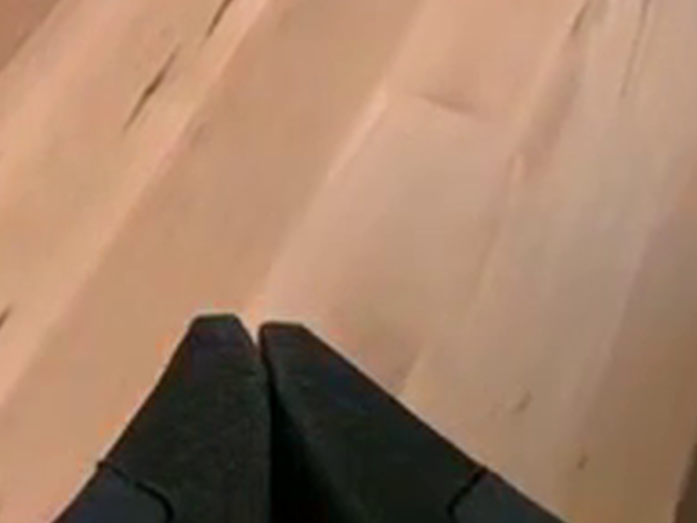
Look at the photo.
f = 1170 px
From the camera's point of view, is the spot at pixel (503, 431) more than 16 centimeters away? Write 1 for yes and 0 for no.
1
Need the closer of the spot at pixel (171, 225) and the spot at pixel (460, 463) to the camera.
spot at pixel (460, 463)
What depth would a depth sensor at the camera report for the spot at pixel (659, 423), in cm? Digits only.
31.0
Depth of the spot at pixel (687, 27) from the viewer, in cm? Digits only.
37.2
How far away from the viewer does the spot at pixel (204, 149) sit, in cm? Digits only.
33.9
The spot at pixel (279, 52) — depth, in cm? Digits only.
35.8
